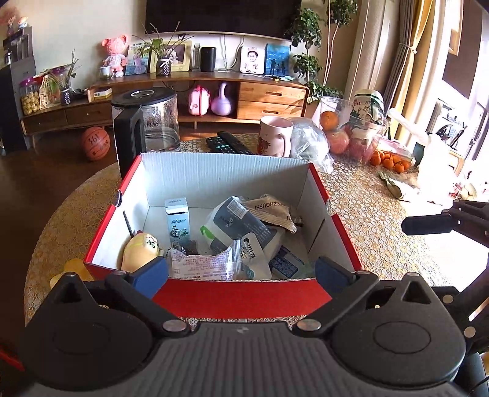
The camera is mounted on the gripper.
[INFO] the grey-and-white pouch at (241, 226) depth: 12.0 inches
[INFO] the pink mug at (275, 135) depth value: 20.2 inches
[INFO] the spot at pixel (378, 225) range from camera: 16.5 inches
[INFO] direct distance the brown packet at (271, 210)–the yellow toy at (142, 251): 6.9 inches
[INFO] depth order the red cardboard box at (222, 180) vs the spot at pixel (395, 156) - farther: the spot at pixel (395, 156)
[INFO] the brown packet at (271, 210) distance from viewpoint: 11.9 inches
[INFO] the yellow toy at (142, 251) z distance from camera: 10.1 inches
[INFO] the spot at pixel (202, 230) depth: 13.1 inches
